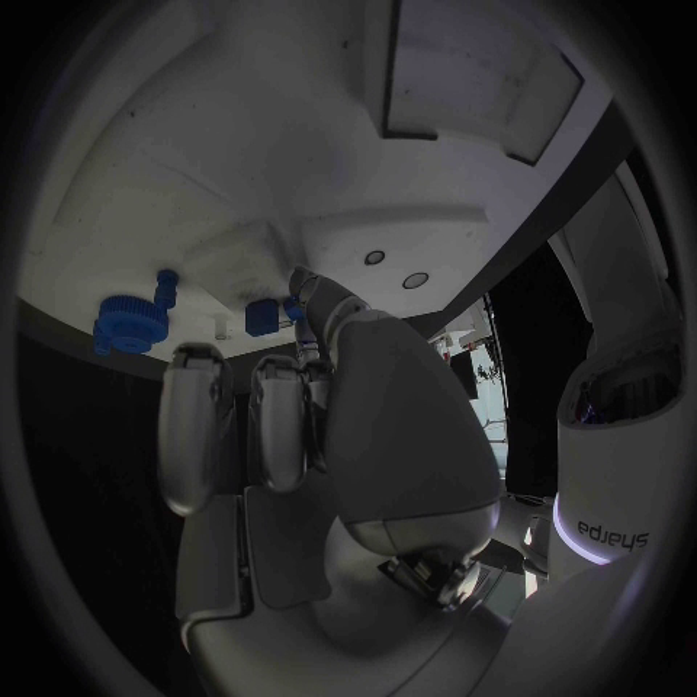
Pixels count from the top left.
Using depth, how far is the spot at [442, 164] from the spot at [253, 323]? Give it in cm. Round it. 14 cm
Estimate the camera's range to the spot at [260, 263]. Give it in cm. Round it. 10 cm
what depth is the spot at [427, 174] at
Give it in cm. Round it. 7 cm
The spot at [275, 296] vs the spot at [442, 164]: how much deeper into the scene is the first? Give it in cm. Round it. 7 cm
